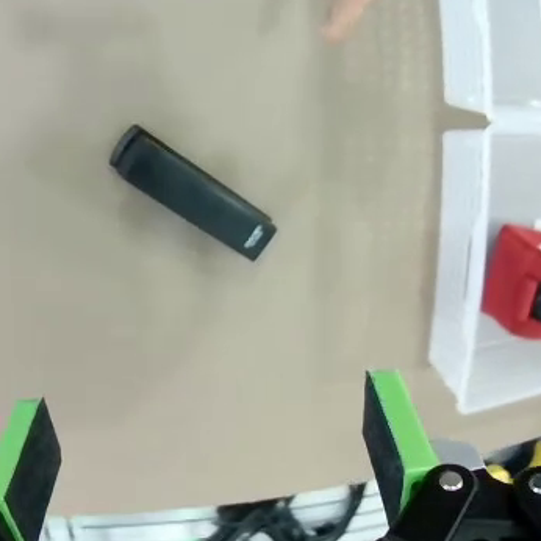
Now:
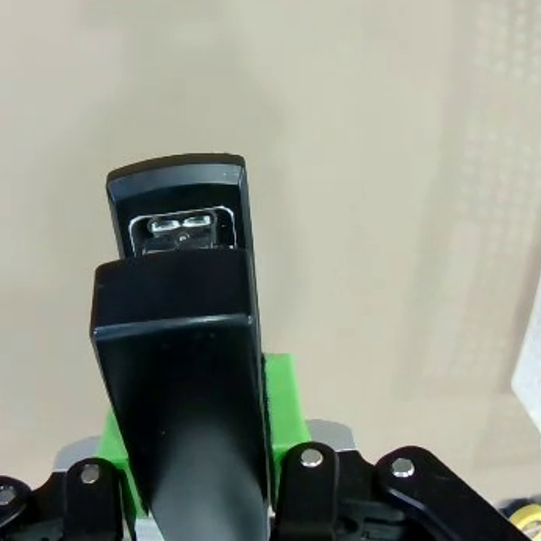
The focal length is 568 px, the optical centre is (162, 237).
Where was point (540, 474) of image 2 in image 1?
[479, 435]
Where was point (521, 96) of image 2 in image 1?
[393, 102]
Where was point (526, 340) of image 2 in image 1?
[434, 316]
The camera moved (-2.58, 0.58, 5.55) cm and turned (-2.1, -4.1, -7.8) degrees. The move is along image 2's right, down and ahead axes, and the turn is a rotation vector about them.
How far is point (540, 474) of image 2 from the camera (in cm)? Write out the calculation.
Same point in image 1: (479, 435)
Lens distortion: too large to triangulate
Depth ≈ 39.9 cm
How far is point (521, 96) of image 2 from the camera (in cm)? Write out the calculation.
Same point in image 1: (393, 102)
Lens distortion: too large to triangulate
Depth ≈ 31.5 cm
